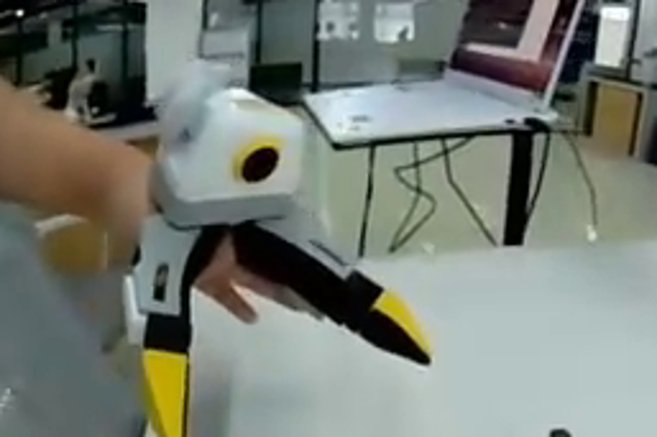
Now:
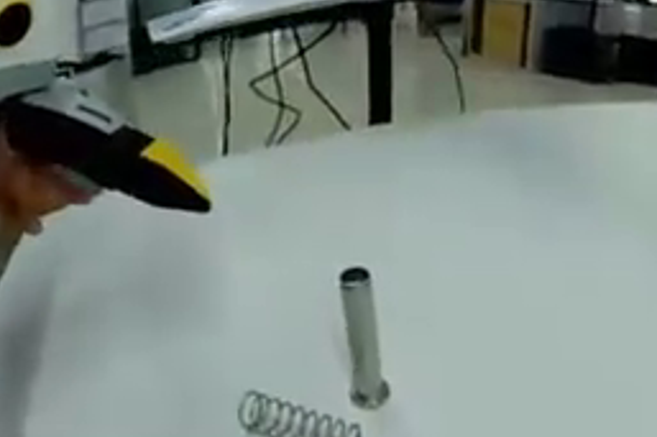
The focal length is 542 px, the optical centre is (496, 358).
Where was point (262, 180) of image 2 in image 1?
[426, 289]
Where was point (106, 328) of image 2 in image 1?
[304, 416]
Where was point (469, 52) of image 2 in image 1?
[580, 134]
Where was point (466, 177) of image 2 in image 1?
[606, 316]
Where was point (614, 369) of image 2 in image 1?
out of view
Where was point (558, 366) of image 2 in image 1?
out of view
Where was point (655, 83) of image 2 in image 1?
out of view
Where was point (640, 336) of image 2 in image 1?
out of view
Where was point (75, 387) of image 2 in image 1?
out of view
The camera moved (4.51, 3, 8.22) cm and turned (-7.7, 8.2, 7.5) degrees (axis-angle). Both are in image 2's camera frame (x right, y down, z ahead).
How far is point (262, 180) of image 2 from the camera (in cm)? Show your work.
In image 1: (426, 289)
Lens distortion: too large to triangulate
Depth by eye: about 41.2 cm
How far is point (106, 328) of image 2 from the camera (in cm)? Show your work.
In image 1: (304, 416)
Lens distortion: too large to triangulate
Depth by eye: about 24.9 cm
